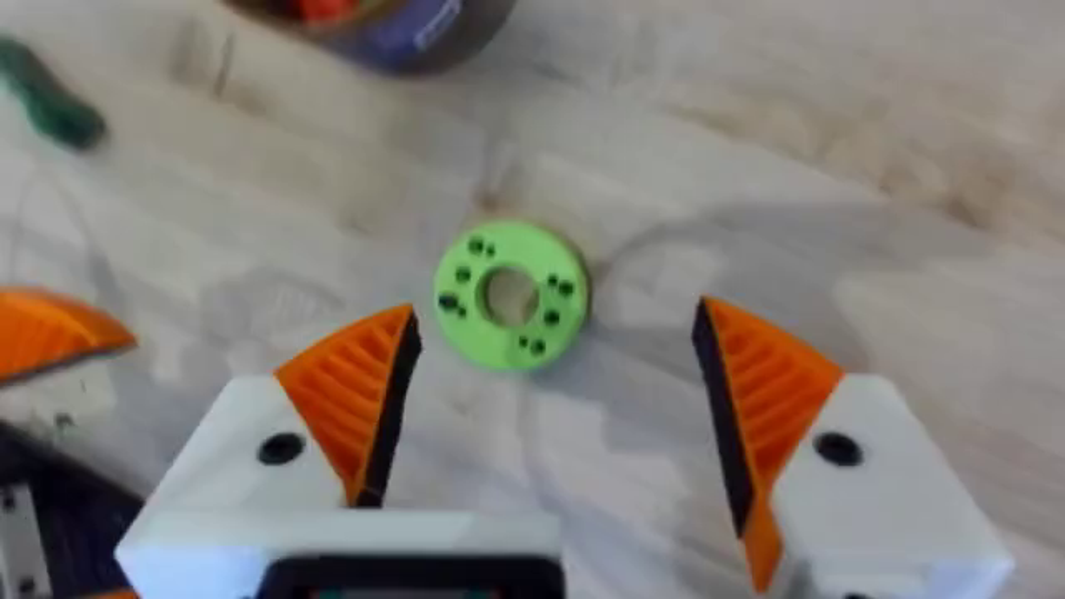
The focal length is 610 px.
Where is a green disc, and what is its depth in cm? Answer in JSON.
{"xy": [505, 247], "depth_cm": 34.4}
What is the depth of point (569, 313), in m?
0.338
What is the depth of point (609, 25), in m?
0.347
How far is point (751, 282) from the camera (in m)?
0.338
